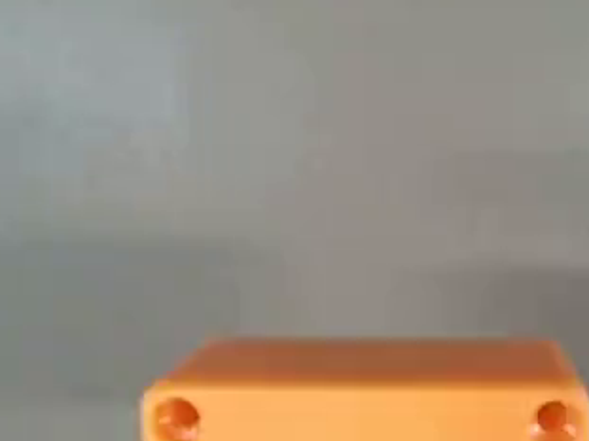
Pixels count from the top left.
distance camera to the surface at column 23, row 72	34.6 centimeters
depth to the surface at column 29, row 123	34.9 centimeters
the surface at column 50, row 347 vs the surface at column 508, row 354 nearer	the surface at column 508, row 354
